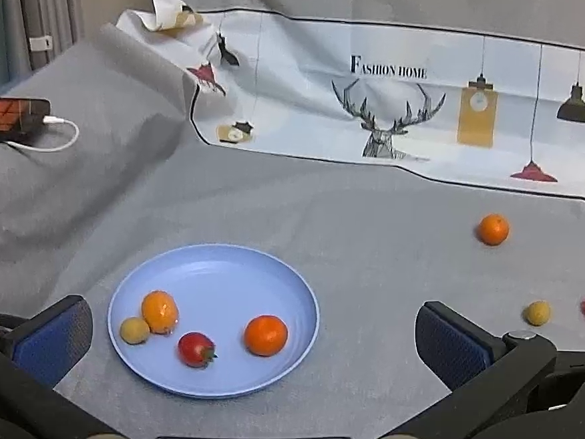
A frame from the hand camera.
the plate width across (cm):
19.3
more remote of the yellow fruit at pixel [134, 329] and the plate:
plate
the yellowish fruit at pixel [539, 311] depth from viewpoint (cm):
44.1
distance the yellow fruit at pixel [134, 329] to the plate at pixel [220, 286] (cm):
10.6
